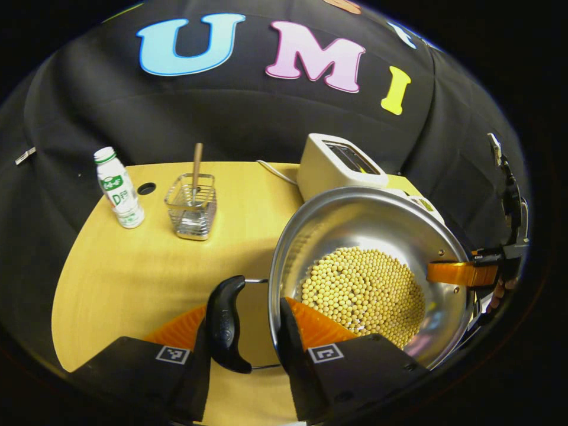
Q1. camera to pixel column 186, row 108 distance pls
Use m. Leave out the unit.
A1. 0.477

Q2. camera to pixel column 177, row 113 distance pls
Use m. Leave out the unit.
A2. 0.475

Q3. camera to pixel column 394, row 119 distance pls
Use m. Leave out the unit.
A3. 0.706

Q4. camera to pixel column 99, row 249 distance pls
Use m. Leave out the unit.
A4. 0.248

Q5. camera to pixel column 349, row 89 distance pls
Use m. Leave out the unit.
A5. 0.557

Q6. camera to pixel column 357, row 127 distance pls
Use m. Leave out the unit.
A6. 0.716

